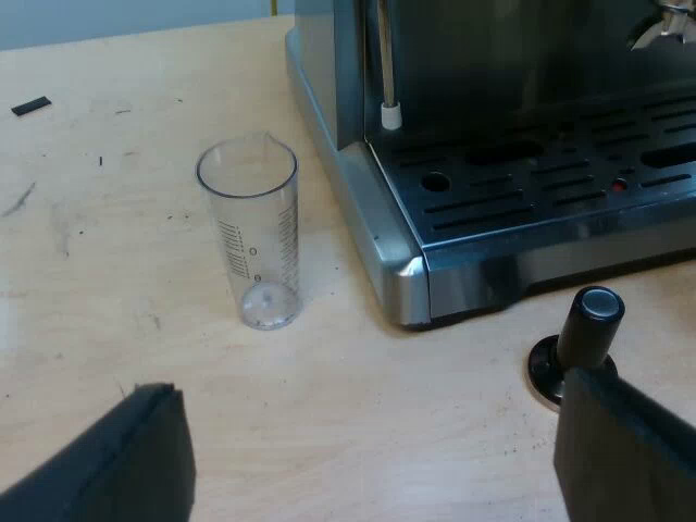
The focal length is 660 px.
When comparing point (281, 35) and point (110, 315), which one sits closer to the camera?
point (110, 315)

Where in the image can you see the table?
[87,218]

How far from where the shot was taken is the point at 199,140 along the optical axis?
1.781 feet

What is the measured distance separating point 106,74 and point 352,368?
1.297 ft

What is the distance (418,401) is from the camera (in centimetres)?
37.6

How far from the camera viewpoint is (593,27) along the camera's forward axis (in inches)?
17.41

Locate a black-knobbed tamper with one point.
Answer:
[582, 337]

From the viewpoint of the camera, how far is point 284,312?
41.0cm

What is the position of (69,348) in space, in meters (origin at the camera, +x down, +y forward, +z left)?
(0.043, 0.403, 0.174)

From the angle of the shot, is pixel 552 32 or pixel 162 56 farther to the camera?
pixel 162 56

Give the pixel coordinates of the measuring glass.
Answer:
(250, 234)

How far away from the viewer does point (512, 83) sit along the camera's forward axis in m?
0.454

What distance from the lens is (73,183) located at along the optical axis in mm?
506

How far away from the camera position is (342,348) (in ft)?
1.317

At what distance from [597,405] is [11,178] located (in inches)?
20.33

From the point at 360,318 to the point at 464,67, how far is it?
6.99 inches

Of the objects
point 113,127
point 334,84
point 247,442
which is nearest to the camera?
point 247,442

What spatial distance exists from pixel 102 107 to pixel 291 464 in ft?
1.251

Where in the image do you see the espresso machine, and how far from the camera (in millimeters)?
(489,163), 434 millimeters

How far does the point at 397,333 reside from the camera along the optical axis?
0.409 metres

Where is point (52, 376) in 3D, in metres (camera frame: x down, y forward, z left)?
(0.058, 0.389, 0.177)
